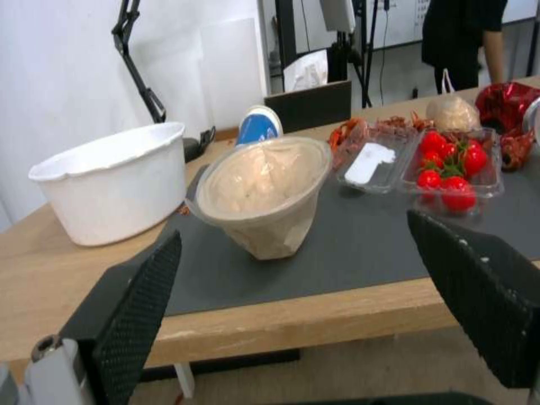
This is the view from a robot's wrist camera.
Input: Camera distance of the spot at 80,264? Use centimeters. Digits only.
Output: 37.0
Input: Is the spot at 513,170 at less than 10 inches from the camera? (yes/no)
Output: No
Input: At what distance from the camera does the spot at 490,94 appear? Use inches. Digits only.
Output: 19.6
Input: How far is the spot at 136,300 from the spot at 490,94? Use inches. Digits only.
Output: 24.9
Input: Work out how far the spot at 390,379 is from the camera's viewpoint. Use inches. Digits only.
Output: 39.0
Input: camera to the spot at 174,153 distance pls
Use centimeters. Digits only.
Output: 42.1
